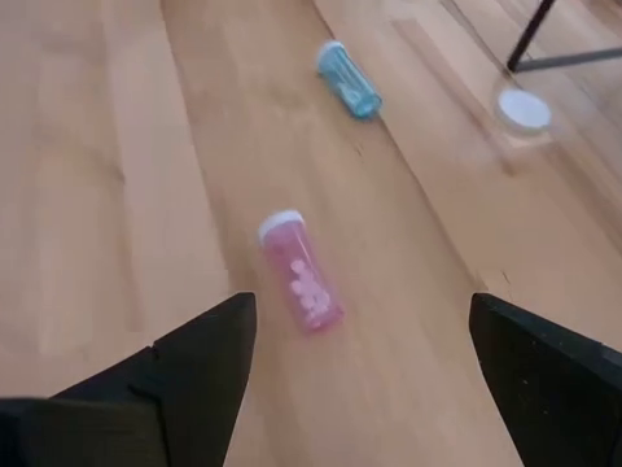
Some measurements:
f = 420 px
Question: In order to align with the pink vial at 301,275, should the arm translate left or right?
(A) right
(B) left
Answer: (B) left

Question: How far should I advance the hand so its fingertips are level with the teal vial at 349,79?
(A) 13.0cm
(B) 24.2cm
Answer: (B) 24.2cm

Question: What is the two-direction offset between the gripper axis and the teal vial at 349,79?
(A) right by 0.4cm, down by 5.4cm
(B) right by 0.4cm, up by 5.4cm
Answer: (B) right by 0.4cm, up by 5.4cm

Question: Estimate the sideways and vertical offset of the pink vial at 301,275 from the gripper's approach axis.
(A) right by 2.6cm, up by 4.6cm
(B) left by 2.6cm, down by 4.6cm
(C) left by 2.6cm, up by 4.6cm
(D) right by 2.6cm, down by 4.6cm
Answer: (B) left by 2.6cm, down by 4.6cm

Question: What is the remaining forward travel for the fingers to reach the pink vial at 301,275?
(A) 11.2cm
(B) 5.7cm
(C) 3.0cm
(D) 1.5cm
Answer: (A) 11.2cm

